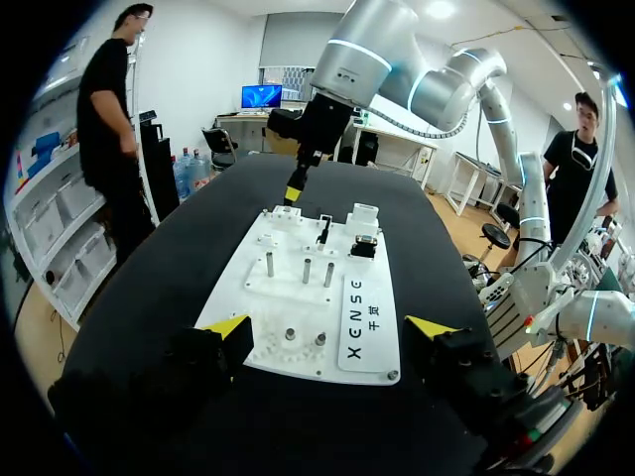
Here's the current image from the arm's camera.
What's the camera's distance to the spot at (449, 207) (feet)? 8.5 ft
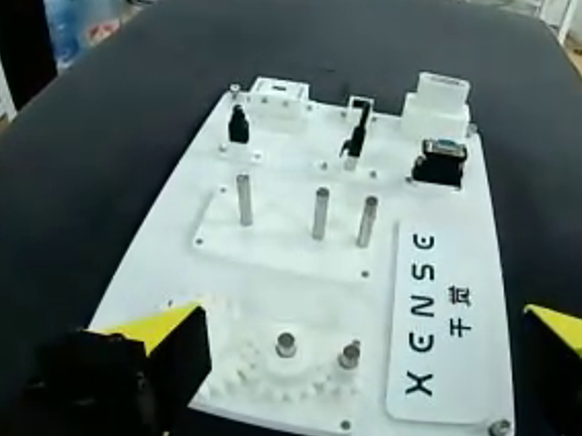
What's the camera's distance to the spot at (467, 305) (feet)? 0.8 ft
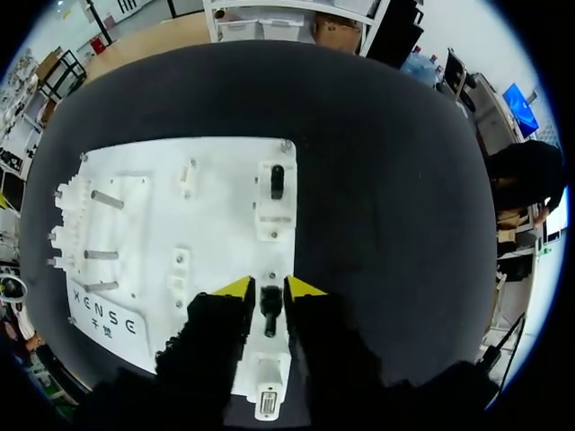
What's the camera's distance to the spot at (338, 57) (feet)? 0.7 ft
